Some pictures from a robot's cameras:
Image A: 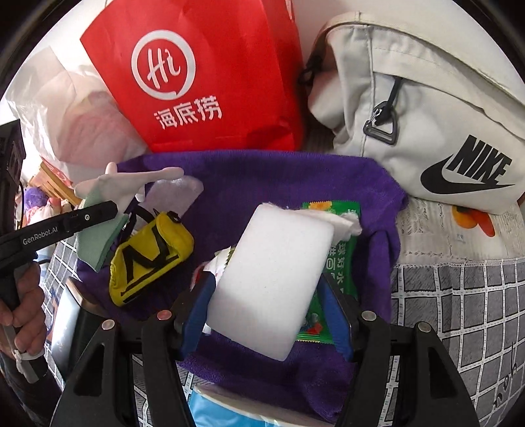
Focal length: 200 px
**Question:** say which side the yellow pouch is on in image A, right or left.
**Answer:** left

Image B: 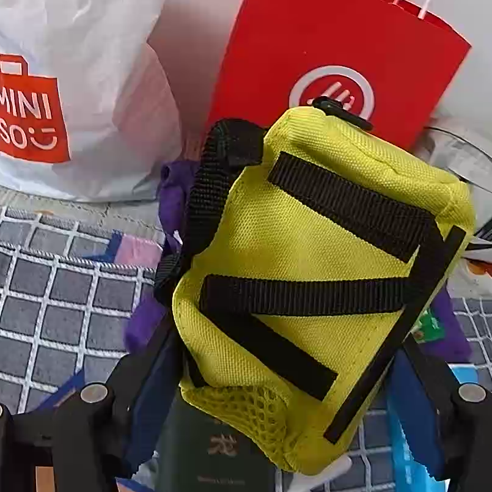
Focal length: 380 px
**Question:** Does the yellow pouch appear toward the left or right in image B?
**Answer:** right

